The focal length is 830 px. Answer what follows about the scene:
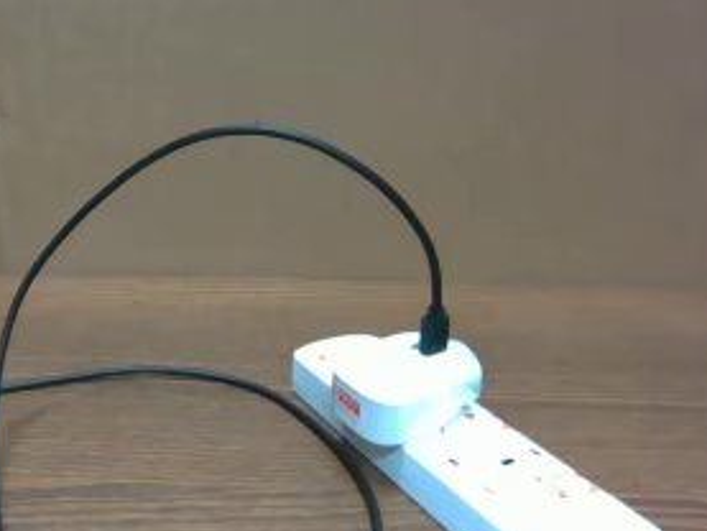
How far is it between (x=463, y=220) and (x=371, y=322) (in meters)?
0.118

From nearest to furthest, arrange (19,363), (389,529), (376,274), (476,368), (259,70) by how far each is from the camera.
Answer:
1. (389,529)
2. (476,368)
3. (19,363)
4. (259,70)
5. (376,274)

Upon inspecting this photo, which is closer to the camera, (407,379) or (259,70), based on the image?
(407,379)

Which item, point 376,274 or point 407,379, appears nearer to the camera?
point 407,379

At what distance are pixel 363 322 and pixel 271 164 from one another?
13.4 centimetres

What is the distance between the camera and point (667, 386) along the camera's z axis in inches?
20.95

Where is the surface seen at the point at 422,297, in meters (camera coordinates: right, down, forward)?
(0.046, 0.024, 0.620)

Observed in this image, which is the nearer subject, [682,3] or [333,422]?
[333,422]

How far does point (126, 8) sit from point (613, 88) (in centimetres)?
33.6

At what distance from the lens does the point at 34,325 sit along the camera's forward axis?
0.532 m

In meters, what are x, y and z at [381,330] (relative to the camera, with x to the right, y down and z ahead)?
(0.016, 0.044, 0.568)

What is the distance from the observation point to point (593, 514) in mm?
367

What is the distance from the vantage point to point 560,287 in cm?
65.4

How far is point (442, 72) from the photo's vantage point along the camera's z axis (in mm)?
600

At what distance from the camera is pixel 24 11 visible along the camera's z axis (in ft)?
1.783

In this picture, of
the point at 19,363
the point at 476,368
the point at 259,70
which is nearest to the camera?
the point at 476,368

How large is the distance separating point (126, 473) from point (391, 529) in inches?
5.14

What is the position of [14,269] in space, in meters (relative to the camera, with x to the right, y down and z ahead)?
(-0.261, 0.002, 0.607)

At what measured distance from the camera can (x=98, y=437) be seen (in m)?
0.422

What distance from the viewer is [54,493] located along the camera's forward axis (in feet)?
1.232

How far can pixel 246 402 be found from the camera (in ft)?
1.539

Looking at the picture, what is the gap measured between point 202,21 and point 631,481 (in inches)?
15.02

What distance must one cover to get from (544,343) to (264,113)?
9.55 inches
